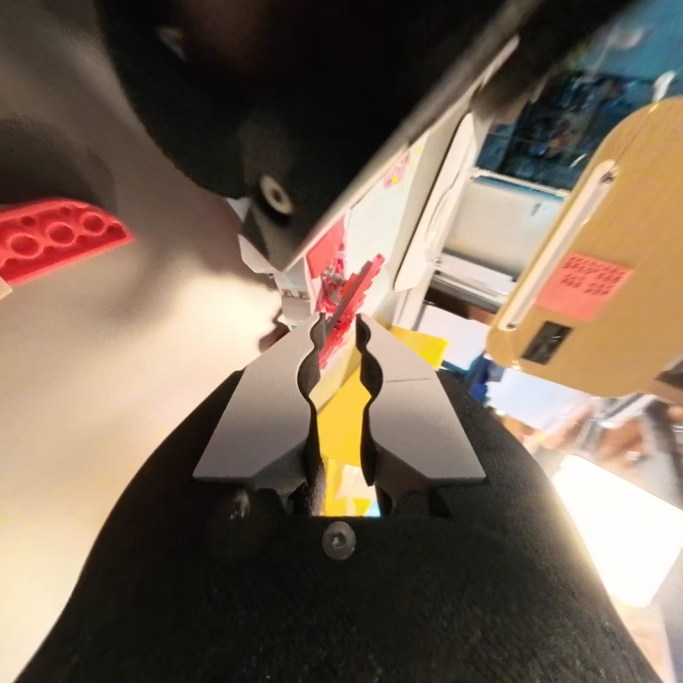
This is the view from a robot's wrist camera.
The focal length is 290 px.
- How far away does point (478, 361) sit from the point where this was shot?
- 252.4 centimeters
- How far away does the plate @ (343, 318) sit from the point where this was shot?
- 15.0 centimeters
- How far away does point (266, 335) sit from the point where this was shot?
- 19.2 centimeters
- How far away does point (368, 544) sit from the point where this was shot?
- 5.0 centimeters
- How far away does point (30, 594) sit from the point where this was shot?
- 12.6 centimeters
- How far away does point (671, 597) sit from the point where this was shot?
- 179.3 centimeters
